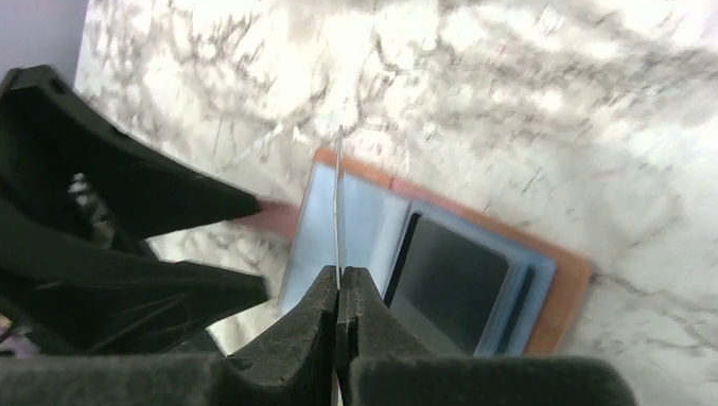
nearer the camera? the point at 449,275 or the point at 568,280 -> point at 568,280
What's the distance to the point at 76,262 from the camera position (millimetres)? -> 168
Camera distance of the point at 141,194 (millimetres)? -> 237
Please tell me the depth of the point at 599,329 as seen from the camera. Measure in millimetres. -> 164
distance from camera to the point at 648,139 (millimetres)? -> 156
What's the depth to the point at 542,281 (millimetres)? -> 169
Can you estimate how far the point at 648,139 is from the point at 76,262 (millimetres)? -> 208
